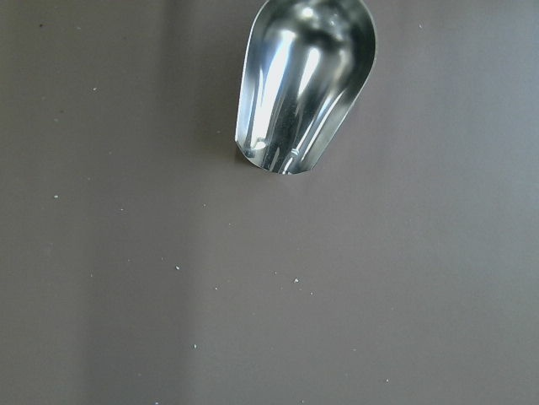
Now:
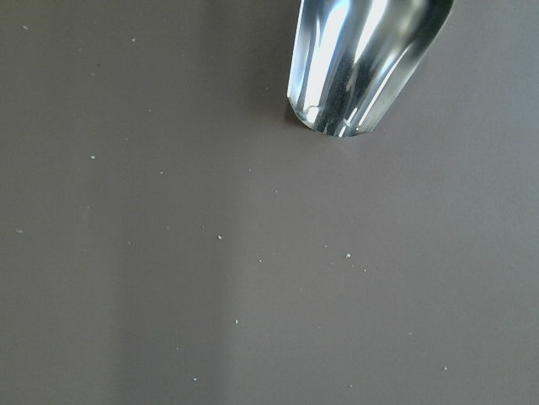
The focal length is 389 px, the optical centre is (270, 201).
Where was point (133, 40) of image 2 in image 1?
[94, 89]
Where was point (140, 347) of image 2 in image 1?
[103, 375]
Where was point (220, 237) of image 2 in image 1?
[178, 268]
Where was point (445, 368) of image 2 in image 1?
[387, 380]
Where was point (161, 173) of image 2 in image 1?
[121, 210]
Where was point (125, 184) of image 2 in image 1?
[87, 221]
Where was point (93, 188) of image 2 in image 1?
[56, 225]
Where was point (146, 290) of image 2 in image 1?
[108, 320]
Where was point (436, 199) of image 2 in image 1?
[372, 227]
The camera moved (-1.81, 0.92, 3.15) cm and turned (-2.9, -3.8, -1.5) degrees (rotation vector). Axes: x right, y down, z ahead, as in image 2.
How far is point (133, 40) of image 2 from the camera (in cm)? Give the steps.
In image 1: (94, 89)
Lens distortion: small
Without the rotation = (94, 89) rotated by (2.9, 3.8, 1.5) degrees = (125, 66)
Disparity in y = 66 - 40 = 26 px
Pixels from centre = 66 - 201 = -135 px
Depth = (focal length × move down - pixels from centre × move ahead) / disparity = (389 × 0.92 - (-135) × 3.15) / 26 = (357.88 - (-425.25)) / 26 = 783.13 / 26 = 30.1 cm
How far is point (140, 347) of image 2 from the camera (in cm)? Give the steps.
In image 1: (103, 375)
Lens distortion: small
Without the rotation = (103, 375) rotated by (2.9, 3.8, 1.5) degrees = (132, 344)
Disparity in x = 132 - 140 = -8 px, too small to triangulate
Estimated depth ≈ 31.7 cm
